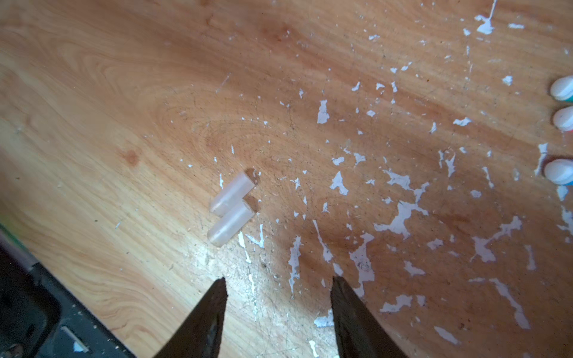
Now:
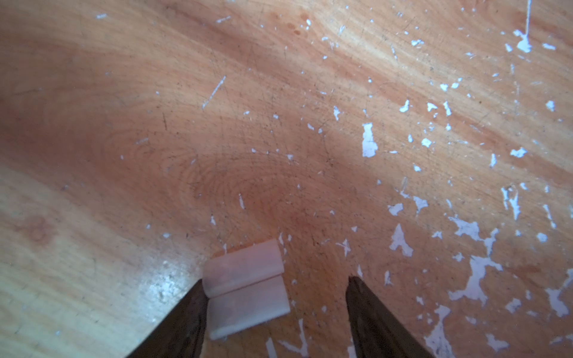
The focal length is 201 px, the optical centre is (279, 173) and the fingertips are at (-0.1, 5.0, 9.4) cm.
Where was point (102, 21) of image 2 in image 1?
[167, 46]
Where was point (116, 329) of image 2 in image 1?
[162, 212]
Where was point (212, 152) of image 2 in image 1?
[219, 119]
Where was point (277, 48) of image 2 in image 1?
[264, 52]
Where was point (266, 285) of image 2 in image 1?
[242, 201]
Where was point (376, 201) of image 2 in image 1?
[323, 154]
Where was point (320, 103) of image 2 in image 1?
[290, 87]
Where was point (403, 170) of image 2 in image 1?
[347, 133]
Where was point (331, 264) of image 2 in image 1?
[285, 193]
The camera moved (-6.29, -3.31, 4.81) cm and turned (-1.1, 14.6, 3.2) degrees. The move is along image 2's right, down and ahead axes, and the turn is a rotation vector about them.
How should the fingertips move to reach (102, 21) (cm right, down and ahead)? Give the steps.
In image 1: (167, 46)
Lens distortion: small
With the camera's turn undone = (167, 46) rotated by (1.1, -14.6, -3.2) degrees = (75, 22)
Shift in x = 75 - 102 = -27 px
Pixels from centre = 75 - 279 = -204 px
Depth = (focal length * move right - pixels from centre * move ahead) / shift = (201 * (-6.29) - (-204) * 4.81) / (-27) = (-1264.29 - (-981.24)) / (-27) = -283.05 / (-27) = 10.5 cm
Right of the camera: about -9.3 cm
Down from the camera: about -7.4 cm
From the fingertips = (right, down, depth) - fingertips = (-9.3, -7.4, 10.5) - (-0.1, 5.0, 9.4) = (-9.2, -12.4, 1.1) cm
Between the fingers? no
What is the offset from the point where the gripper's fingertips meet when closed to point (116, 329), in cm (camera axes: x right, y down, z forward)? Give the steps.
In image 1: (162, 212)
Lens distortion: small
With the camera's turn undone = (162, 212) rotated by (1.1, -14.6, -3.2) degrees = (83, 225)
Shift in y = 225 - 329 = -104 px
Pixels from centre = 225 - 173 = 52 px
Depth = (focal length * move down - pixels from centre * move ahead) / shift = (201 * (-3.31) - 52 * 4.81) / (-104) = (-665.31 - 250.12) / (-104) = -915.43 / (-104) = 8.8 cm
Right of the camera: about -7.2 cm
Down from the camera: about 6.5 cm
From the fingertips = (right, down, depth) - fingertips = (-7.2, 6.5, 8.8) - (-0.1, 5.0, 9.4) = (-7.1, 1.5, -0.6) cm
Between the fingers? no
